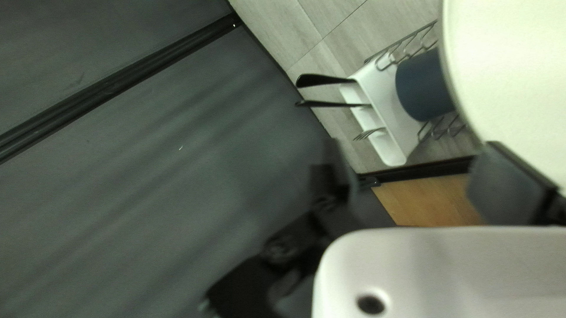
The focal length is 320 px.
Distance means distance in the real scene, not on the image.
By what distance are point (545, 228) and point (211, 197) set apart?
2.013 feet

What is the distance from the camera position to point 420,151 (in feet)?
1.96

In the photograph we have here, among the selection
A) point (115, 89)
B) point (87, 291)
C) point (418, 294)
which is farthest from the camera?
point (115, 89)

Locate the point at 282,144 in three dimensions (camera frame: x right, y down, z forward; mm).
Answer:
(3, -32, 742)

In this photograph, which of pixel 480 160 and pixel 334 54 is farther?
pixel 334 54

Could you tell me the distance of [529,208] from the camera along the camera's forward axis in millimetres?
119

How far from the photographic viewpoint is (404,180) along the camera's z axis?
68.1cm

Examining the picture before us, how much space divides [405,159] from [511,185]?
0.38 metres

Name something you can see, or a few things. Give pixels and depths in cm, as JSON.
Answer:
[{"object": "dark blue cup", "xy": [420, 86], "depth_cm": 40.3}, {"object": "fork", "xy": [369, 132], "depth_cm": 51.2}]

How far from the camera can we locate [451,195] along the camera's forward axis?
24.04 inches

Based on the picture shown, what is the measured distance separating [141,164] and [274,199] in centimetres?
28.2

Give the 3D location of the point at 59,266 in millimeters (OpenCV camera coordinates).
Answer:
(-376, 185, 539)

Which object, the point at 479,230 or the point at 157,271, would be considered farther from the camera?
the point at 157,271

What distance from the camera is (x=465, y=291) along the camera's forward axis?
2.59 inches

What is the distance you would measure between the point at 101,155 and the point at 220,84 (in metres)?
0.29

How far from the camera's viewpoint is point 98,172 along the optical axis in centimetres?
59.5

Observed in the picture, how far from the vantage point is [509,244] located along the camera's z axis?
76 mm

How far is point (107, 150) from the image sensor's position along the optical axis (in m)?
0.61
